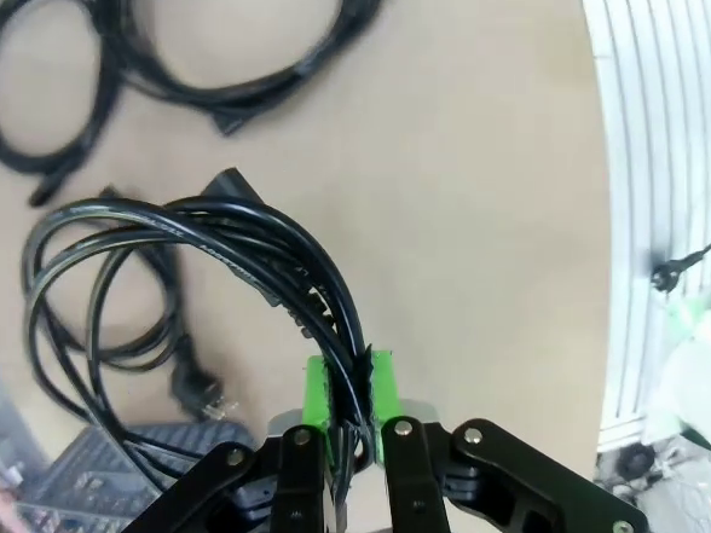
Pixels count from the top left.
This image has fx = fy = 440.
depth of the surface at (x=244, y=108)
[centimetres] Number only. 24.1
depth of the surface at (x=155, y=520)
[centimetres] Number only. 7.8
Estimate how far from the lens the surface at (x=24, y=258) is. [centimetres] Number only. 29.2
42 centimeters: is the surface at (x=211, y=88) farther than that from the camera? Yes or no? No
